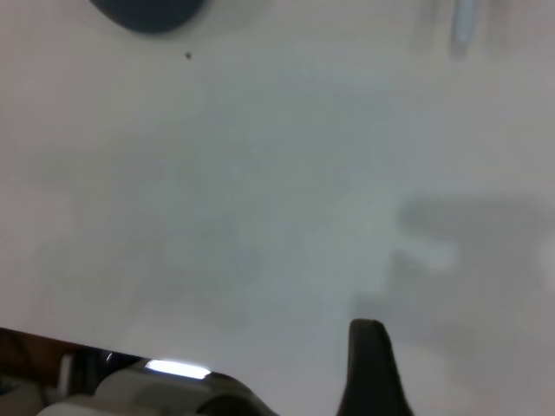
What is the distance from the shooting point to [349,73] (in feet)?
1.324

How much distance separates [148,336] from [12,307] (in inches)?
4.70

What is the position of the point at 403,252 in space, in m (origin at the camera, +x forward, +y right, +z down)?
(0.387, 0.096, 0.029)

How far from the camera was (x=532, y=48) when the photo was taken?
381mm

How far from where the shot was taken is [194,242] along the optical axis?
417 millimetres

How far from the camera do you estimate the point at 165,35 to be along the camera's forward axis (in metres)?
0.433

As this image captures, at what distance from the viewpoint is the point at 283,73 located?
41.3 centimetres

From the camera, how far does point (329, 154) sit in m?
0.402

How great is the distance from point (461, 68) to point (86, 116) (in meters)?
0.298

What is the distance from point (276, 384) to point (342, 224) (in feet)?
0.427

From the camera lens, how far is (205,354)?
0.410 metres

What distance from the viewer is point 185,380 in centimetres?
41.0

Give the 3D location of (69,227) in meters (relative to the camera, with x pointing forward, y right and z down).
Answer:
(0.435, -0.166, 0.012)

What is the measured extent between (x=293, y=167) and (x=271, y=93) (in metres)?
0.062

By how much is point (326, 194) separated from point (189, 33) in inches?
6.80

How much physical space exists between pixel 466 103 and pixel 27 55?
35.9 centimetres

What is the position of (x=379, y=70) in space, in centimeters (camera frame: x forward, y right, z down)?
(40.0, 8.0, -10.7)

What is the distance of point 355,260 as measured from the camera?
1.289 ft
